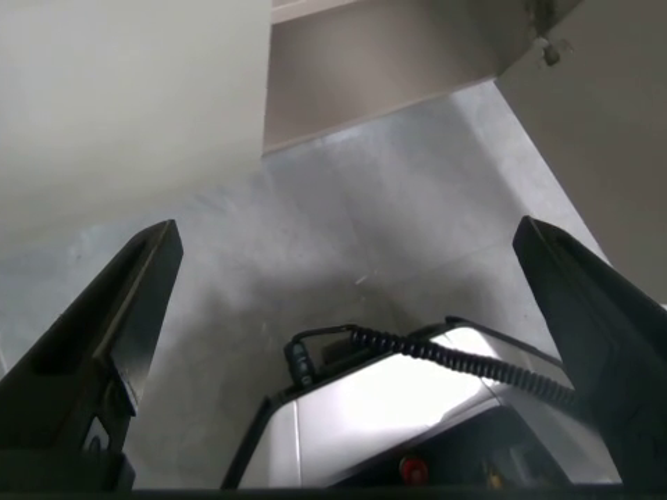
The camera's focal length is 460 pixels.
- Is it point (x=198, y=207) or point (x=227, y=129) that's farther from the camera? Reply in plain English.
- Point (x=198, y=207) is further away.
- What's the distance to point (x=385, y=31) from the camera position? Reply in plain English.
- Maybe 23.7 inches.
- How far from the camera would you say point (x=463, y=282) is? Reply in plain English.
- Close to 29.3 inches.
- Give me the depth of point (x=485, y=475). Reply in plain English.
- Point (x=485, y=475) sits about 19.1 inches away.
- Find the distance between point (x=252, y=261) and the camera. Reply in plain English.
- Point (x=252, y=261) sits about 27.0 inches away.
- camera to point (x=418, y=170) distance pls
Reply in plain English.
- 29.6 inches, roughly.
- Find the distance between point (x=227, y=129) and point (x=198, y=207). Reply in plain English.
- About 11.1 inches, straight-line.
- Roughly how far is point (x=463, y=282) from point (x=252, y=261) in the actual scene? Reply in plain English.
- I'd say 13.4 inches.
